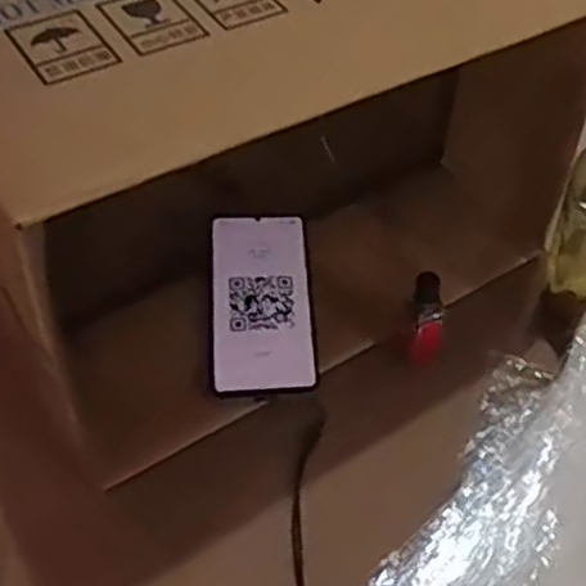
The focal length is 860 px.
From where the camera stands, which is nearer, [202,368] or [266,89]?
[266,89]

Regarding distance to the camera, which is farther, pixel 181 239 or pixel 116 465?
pixel 181 239

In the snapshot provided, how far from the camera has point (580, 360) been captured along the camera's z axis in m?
0.538

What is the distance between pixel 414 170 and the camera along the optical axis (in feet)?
2.376

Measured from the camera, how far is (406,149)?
710 mm

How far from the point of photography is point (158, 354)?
0.630m

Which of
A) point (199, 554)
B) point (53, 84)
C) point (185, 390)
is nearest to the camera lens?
point (53, 84)

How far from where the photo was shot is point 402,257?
2.483 ft

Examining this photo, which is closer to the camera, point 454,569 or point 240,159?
point 454,569

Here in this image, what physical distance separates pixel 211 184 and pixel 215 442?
0.184 metres

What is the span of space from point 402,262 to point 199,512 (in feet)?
0.971

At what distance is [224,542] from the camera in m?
0.569

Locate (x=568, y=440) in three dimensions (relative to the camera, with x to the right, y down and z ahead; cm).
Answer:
(16.6, 8.9, 50.3)

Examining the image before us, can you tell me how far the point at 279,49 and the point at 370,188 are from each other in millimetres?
238

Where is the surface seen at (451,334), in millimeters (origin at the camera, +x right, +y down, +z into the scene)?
(121, 31, 643)

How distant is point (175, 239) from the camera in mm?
670

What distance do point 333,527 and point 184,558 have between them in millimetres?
101

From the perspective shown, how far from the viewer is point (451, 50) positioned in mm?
495

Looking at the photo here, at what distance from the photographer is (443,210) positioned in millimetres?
745

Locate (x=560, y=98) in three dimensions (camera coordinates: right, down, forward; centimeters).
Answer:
(19.9, -14.6, 61.5)

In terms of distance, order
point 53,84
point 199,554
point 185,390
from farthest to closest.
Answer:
point 185,390 → point 199,554 → point 53,84

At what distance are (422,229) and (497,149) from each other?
0.096 meters

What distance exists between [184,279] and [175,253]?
0.024 metres
